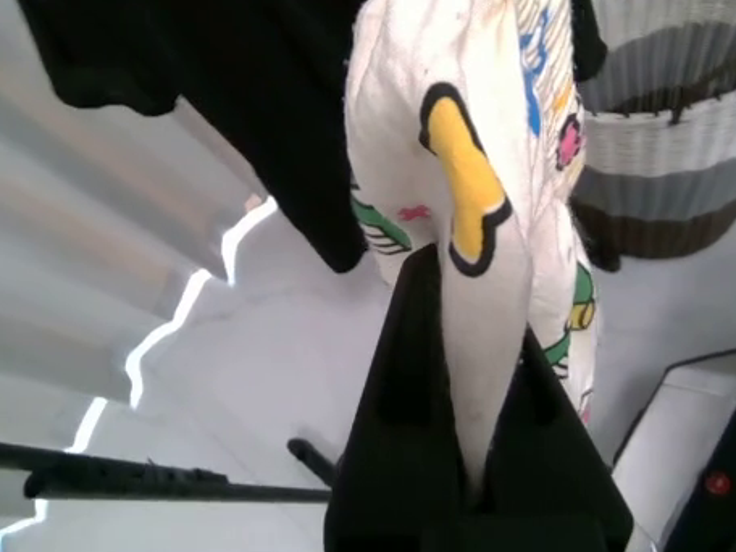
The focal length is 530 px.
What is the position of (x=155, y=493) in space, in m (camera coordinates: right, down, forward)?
(-0.236, 0.243, 0.597)

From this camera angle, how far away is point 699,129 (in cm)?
71.2

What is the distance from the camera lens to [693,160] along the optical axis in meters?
0.771

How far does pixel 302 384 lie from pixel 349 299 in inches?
9.14

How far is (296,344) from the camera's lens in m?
1.300

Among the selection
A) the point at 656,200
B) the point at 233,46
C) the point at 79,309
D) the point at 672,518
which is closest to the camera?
the point at 233,46

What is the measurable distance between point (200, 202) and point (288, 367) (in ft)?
1.542

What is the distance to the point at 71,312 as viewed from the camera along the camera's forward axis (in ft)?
4.019

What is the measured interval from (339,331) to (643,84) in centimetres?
85.2

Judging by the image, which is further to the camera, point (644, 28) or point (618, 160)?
point (644, 28)

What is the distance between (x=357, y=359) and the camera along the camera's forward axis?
1.228m

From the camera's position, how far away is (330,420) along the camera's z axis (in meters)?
1.191

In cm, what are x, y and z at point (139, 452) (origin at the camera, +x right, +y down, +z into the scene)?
(-56.8, 44.1, 133.4)

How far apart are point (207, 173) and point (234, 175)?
8.7 centimetres

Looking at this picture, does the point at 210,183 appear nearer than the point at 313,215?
No

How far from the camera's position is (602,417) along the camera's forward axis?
3.256 ft

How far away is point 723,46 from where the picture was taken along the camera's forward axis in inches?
36.07

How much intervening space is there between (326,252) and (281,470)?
0.599 m

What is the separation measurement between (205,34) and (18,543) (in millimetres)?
1419

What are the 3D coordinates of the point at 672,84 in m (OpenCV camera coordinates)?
(0.618, -0.390, 1.023)

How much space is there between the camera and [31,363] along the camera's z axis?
1.186 metres

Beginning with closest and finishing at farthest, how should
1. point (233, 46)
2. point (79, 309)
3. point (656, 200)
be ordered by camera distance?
point (233, 46) < point (656, 200) < point (79, 309)

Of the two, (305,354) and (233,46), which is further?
(305,354)
